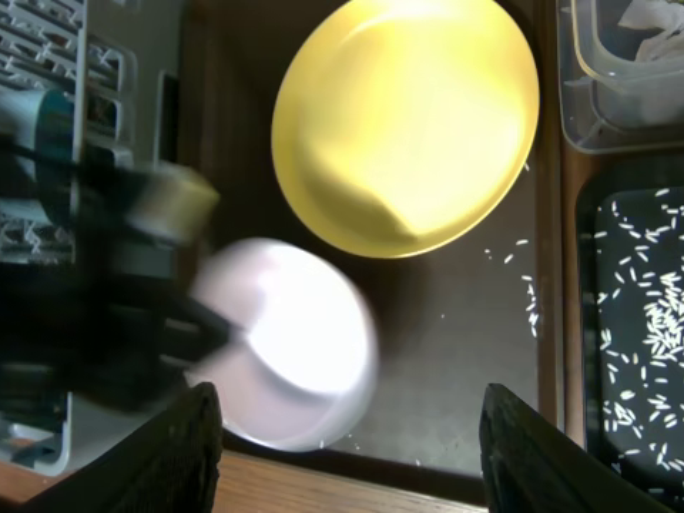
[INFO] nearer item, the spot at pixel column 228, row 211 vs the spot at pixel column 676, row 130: the spot at pixel column 676, row 130
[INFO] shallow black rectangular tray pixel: column 634, row 214
